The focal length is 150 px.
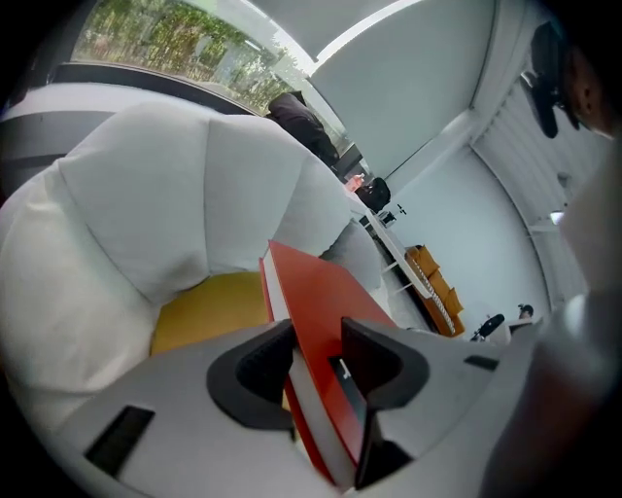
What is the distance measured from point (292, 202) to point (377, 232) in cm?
40.9

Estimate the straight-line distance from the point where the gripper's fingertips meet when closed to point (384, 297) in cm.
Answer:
48.6

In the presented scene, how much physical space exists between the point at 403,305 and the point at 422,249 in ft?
3.838

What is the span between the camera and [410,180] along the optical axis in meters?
1.637

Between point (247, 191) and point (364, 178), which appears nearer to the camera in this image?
point (247, 191)

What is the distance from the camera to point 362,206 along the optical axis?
137.7 centimetres

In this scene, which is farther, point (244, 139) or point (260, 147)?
point (260, 147)

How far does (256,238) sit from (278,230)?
0.061 m

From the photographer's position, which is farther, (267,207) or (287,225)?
(287,225)

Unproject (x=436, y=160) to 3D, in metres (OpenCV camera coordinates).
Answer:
(1.651, -1.165, 1.461)

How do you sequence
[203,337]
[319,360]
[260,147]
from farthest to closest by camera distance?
[260,147], [203,337], [319,360]

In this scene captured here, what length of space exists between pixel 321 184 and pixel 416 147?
6.261ft

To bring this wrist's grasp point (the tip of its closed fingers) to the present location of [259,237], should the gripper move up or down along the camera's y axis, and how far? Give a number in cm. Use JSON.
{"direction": "up", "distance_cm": 7.5}

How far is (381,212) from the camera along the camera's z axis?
229.6cm

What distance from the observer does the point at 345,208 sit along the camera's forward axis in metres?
0.461

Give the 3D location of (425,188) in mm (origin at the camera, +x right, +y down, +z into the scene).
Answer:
(2048, -1092, 2226)

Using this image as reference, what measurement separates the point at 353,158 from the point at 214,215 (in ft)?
3.881

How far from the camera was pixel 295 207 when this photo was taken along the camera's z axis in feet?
1.181

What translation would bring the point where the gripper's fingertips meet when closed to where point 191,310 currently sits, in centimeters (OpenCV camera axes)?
(-21.7, 5.5, 8.6)

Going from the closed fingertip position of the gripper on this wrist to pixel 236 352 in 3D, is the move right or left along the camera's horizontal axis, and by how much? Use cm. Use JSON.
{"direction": "left", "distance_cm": 4.3}

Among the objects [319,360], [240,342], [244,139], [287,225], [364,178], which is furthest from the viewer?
[364,178]

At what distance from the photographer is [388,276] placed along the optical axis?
1989mm

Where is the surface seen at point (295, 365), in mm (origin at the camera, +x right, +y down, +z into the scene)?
(-13, 81, 84)

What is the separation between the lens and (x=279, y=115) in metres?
0.417

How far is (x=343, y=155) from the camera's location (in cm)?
110.5

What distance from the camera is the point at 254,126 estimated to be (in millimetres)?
242

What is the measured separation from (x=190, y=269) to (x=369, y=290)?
507mm
